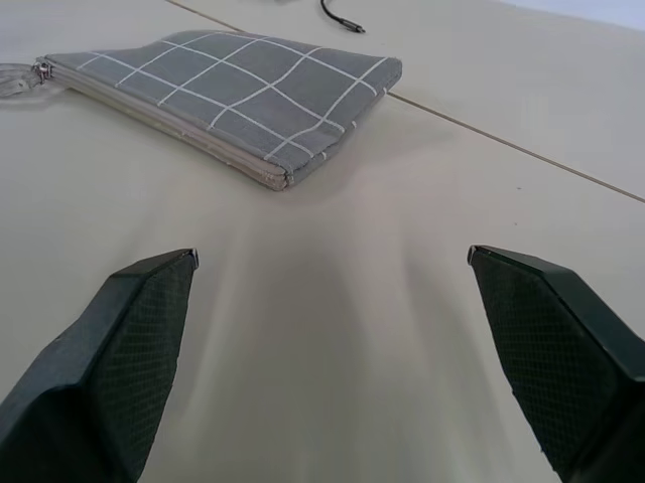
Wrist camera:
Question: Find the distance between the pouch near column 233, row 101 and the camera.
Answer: Its depth is about 189 millimeters.

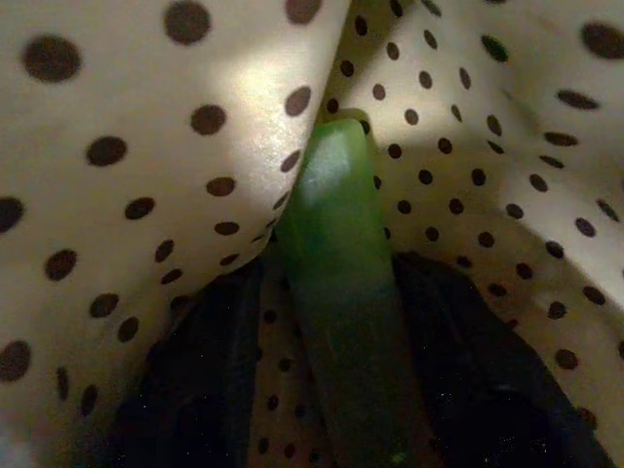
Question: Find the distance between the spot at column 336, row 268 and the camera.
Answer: Its depth is about 86 millimeters.

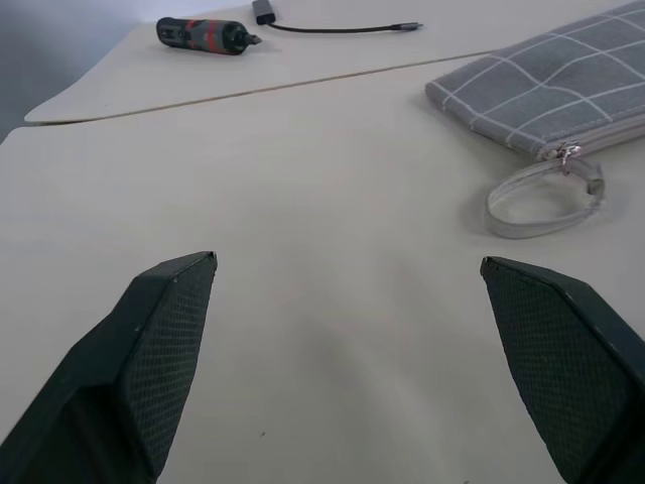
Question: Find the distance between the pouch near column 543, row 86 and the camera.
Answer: Its depth is about 218 millimeters.

